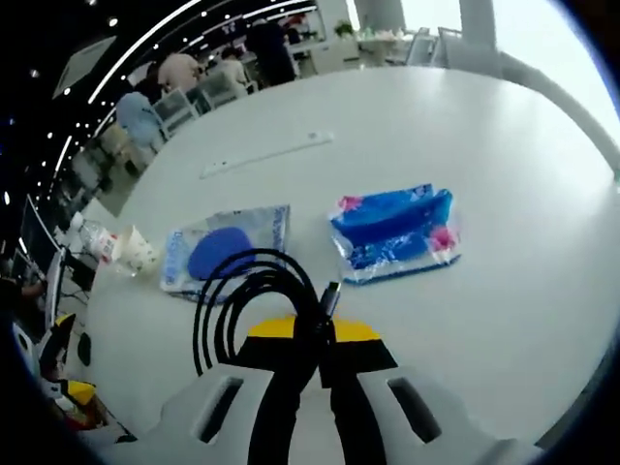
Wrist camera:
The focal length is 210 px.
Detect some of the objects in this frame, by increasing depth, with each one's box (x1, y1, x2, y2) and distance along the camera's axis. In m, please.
- clear blue plastic packet: [329, 184, 460, 285], 0.202 m
- clear blue plastic packet: [160, 205, 290, 304], 0.260 m
- chair: [198, 70, 247, 108], 1.664 m
- chair: [153, 89, 199, 139], 1.698 m

